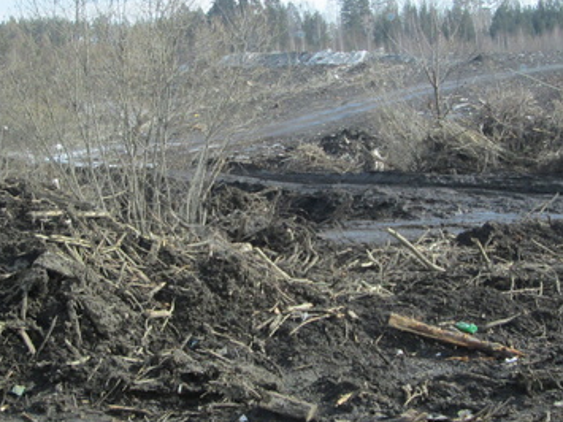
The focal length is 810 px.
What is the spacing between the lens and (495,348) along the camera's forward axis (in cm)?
631

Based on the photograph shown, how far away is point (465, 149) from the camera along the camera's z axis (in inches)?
661

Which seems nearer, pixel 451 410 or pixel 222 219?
pixel 451 410

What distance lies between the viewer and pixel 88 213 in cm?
707

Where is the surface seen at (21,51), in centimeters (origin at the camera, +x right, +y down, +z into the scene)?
(-373, -228, 1145)

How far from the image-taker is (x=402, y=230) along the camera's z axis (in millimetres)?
11284

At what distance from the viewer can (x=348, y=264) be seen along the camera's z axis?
8.66 m

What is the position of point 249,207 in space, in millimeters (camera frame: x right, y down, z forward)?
(-511, -67, 12990)

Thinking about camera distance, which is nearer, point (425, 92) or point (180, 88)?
point (180, 88)

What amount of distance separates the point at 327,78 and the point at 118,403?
3357 cm

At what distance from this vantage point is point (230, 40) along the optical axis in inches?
385

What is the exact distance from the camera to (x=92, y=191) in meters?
9.31

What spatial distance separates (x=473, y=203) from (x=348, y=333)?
7211 mm

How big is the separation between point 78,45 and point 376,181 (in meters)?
8.45

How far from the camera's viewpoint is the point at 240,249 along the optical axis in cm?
780

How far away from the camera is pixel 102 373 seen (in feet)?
17.9

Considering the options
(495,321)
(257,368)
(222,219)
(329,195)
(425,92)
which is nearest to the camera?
(257,368)

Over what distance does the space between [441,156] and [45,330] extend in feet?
41.0

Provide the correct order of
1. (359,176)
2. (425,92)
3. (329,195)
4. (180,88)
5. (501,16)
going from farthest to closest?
1. (501,16)
2. (425,92)
3. (359,176)
4. (329,195)
5. (180,88)

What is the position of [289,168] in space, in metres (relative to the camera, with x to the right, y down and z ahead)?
(0.18, -0.99, 19.06)

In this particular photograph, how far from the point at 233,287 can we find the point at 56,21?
15.4 ft

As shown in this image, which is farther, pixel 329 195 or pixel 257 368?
pixel 329 195

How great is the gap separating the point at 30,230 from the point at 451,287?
383 cm
